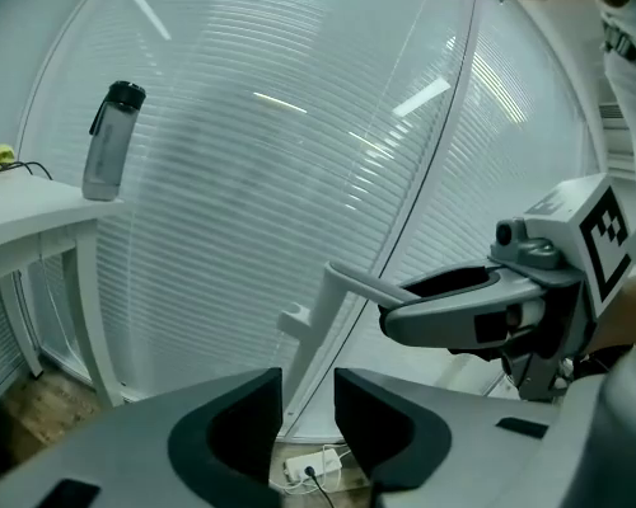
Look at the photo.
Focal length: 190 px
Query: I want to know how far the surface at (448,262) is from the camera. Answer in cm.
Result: 48cm
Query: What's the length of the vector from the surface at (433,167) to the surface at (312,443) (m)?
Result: 1.08m
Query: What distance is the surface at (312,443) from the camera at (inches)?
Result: 23in
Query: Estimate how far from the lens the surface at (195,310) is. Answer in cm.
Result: 40cm
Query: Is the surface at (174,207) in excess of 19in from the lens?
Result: no
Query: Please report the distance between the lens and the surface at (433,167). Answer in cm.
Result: 40cm
